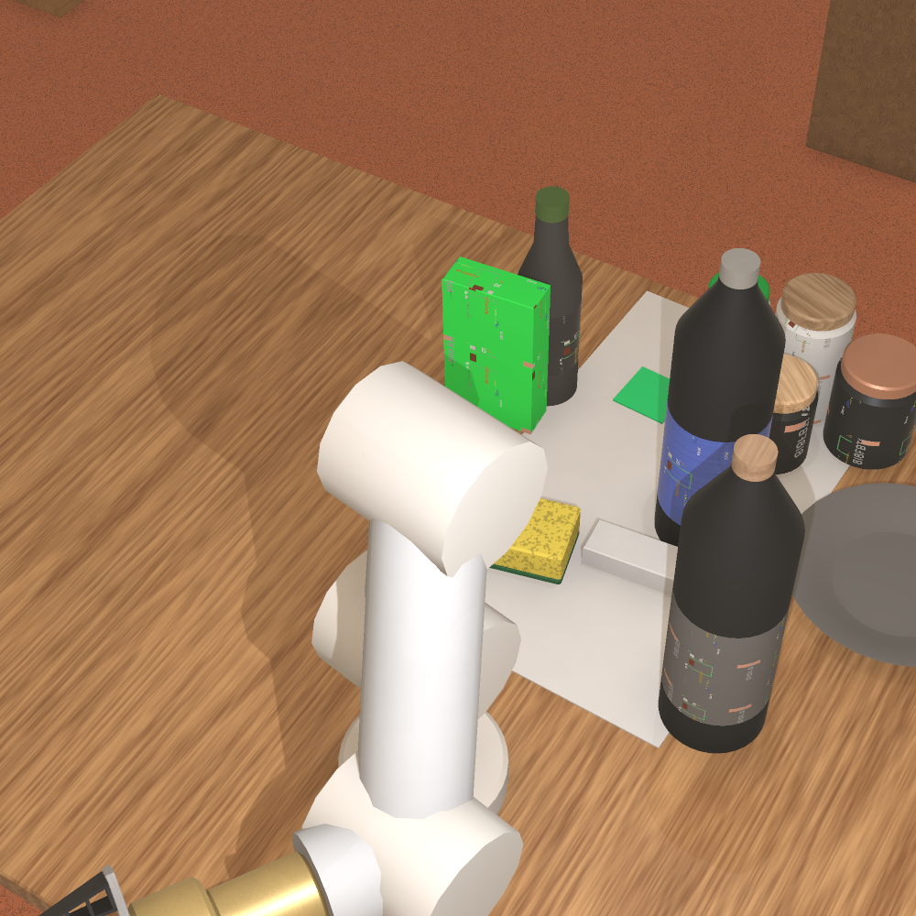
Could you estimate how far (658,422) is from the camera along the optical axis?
5.173ft

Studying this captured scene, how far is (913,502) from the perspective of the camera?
58.44 inches

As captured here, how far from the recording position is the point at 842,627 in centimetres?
139.4

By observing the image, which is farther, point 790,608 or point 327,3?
point 327,3

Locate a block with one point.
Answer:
(631, 556)

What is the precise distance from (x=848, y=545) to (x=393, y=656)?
1.871 feet

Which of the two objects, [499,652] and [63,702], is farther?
[63,702]

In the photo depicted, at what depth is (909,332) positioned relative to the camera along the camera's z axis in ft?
9.72

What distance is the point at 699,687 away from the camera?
4.161 ft

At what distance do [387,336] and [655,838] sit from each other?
613 mm

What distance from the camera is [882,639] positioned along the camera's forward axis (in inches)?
54.78

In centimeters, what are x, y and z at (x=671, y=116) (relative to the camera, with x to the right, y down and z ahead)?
(44.3, -70.6, 341.5)

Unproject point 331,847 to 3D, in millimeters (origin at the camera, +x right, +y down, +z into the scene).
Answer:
(-82, 250, 1060)

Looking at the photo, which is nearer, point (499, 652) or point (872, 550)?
point (499, 652)

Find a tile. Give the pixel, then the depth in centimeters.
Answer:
[646,394], 160.0 centimeters

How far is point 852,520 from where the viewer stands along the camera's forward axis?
58.21 inches

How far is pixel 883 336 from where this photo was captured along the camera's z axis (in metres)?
1.50

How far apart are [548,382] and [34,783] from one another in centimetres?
59.5

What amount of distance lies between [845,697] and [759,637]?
0.617ft
